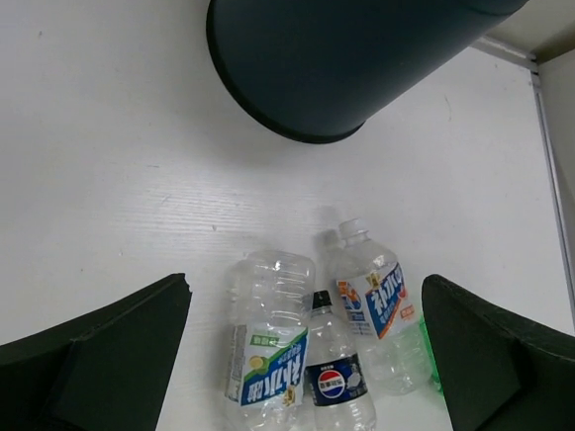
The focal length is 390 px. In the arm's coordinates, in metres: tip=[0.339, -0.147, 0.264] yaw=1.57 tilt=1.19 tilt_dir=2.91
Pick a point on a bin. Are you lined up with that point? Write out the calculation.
Bin: pixel (336, 56)
Where the gripper would land if lowered vertically: (180, 312)
Error right in the image ≈ 0.084 m
Error up in the image ≈ 0.208 m
Image right, in the arm's axes = (cos(yaw), sin(yaw)) = (cos(1.57), sin(1.57)) = (0.001, 1.000)
Image up, in the arm's axes = (-sin(yaw), cos(yaw)) = (-1.000, 0.001)
Move = error right × image right + error up × image up = 0.084 × (0.001, 1.000) + 0.208 × (-1.000, 0.001) = (-0.208, 0.084) m
Goal = tip + move = (0.339, -0.147) + (-0.208, 0.084) = (0.131, -0.063) m
Length of the move = √((-0.208)² + 0.084²) = 0.224 m
Lined up (within 0.02 m)? 0.224 ≥ 0.02, so no
